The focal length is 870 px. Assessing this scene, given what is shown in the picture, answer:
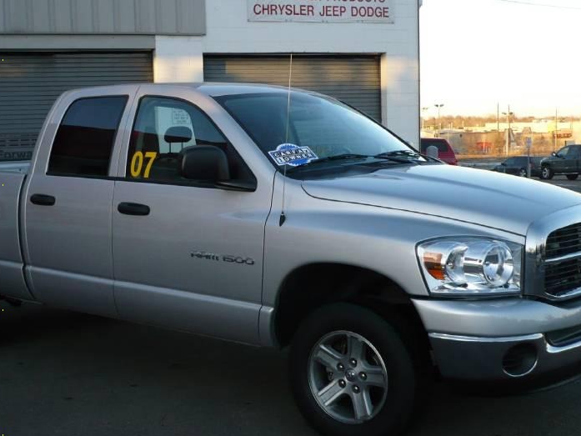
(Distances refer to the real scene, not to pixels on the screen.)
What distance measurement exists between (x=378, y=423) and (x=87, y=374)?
2459 mm

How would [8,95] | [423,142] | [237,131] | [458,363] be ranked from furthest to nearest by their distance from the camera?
1. [423,142]
2. [8,95]
3. [237,131]
4. [458,363]

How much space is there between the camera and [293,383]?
4.62 m

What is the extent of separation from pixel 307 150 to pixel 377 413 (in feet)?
5.30

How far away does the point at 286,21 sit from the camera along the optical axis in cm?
1419

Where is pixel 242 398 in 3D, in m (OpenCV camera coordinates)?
(-0.30, 1.13, 5.39)

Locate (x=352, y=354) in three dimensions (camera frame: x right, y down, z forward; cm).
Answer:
(31, 70, 444)

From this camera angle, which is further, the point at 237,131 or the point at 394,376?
the point at 237,131

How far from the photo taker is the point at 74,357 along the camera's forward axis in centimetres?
644

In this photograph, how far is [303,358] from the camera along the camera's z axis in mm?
4531

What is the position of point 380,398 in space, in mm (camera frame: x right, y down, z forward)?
(460, 923, 4467)

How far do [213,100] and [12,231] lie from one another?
74.2 inches

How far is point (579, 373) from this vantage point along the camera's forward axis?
4.37 meters

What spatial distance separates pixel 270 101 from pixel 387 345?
197cm

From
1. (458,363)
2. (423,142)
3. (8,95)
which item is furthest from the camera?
(423,142)

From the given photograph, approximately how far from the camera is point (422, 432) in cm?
473

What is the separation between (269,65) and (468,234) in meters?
10.8

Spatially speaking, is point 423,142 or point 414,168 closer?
point 414,168

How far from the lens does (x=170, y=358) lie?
635cm

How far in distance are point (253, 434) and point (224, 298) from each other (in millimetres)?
770

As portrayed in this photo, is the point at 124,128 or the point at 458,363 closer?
the point at 458,363

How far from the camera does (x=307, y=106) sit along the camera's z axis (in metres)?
5.67

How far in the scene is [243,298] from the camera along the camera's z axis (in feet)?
15.8
